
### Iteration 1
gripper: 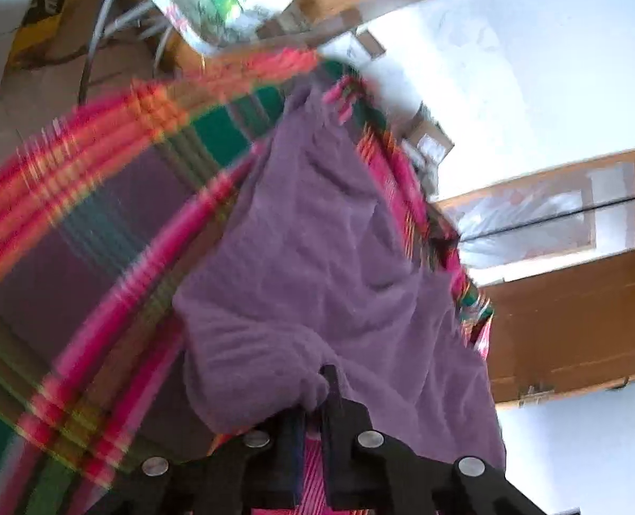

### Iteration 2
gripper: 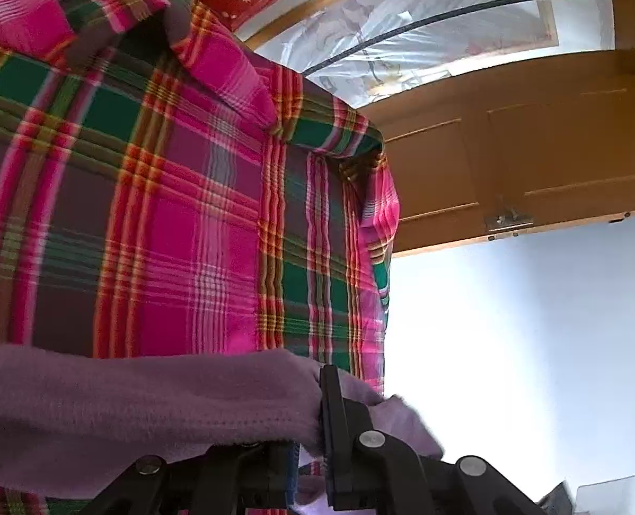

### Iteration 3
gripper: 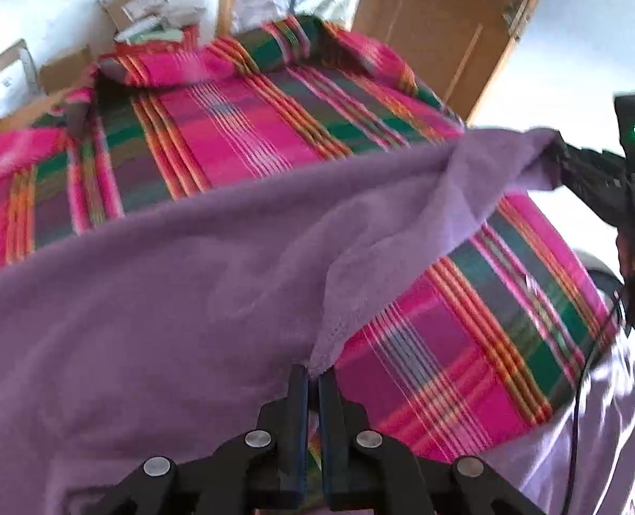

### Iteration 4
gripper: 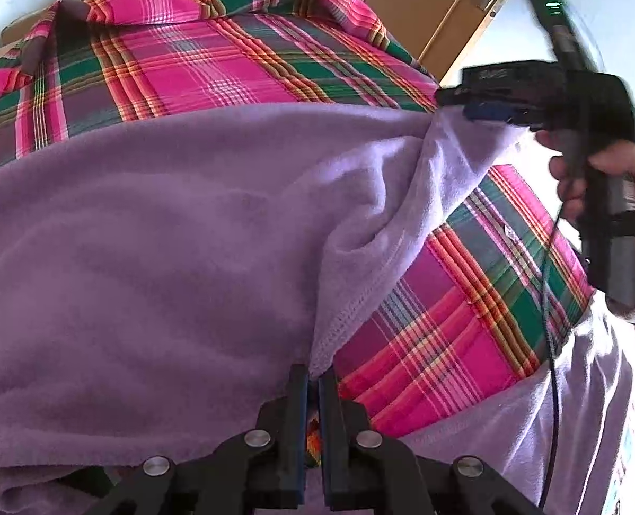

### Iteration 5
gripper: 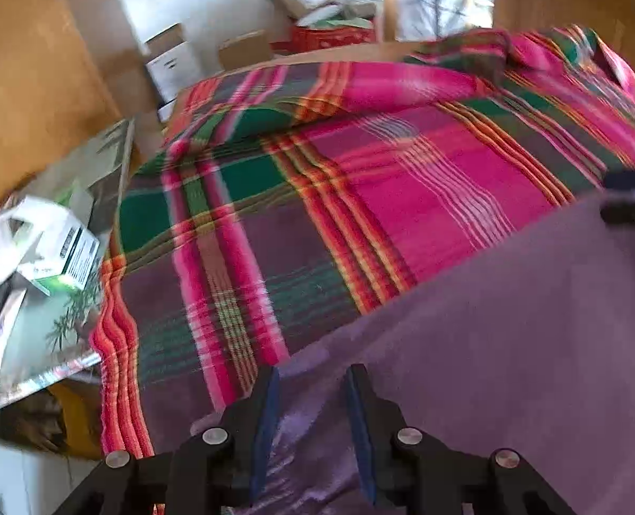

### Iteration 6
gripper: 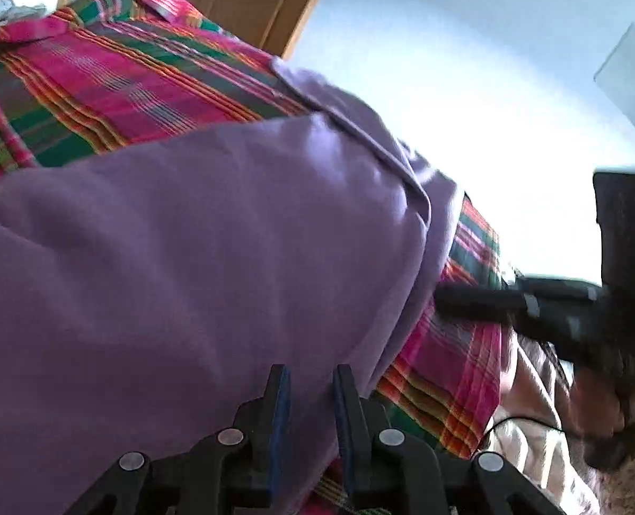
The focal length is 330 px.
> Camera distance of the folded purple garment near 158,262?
13.2 centimeters
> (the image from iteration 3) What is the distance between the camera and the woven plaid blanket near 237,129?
27.2 centimeters
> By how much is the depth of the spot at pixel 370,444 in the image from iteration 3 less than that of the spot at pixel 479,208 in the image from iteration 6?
128.4 centimeters
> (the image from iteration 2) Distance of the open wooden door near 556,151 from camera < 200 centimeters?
yep
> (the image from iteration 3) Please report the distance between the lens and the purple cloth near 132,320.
14.2 centimeters
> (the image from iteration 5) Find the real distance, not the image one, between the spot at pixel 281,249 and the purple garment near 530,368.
13.1 centimeters
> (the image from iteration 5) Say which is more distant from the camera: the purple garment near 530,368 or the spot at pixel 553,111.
the spot at pixel 553,111
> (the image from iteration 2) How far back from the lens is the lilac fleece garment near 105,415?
8.6 centimeters
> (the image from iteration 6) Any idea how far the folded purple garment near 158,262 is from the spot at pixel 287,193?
9.4 centimeters
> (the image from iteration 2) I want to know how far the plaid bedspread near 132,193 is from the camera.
17.4 centimeters
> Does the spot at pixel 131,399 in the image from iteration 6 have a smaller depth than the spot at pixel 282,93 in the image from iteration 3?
yep
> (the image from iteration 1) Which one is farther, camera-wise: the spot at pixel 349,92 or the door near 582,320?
the door near 582,320
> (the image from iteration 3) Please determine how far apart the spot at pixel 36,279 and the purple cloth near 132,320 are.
7.2 centimeters
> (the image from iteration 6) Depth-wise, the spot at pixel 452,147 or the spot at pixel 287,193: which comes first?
the spot at pixel 287,193
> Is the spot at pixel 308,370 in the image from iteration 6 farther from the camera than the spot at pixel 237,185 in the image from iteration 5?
nope
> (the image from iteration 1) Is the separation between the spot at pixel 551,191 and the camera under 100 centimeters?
nope
